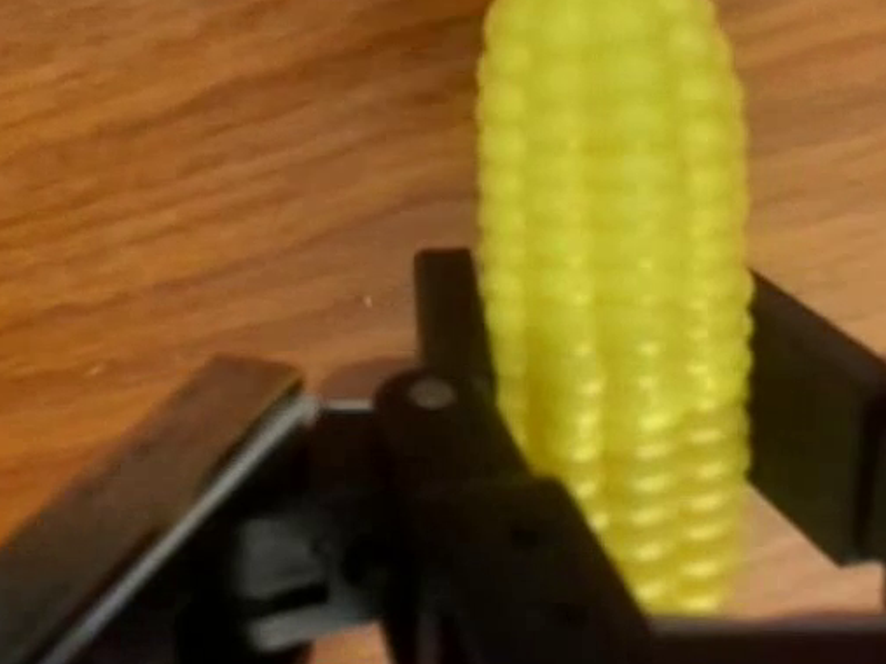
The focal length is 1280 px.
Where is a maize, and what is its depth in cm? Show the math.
Position in the image: (609, 130)
Endpoints: (477, 254), (747, 254)
Apparent span = 747 − 477 = 270 px
Real span ≈ 3.0 cm
Distance = focal length × real span / apparent span = 1280 × 3.0 / 270 = 14.2 cm
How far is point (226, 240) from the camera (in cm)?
20.5
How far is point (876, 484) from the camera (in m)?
0.103
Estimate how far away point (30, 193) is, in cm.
20.1
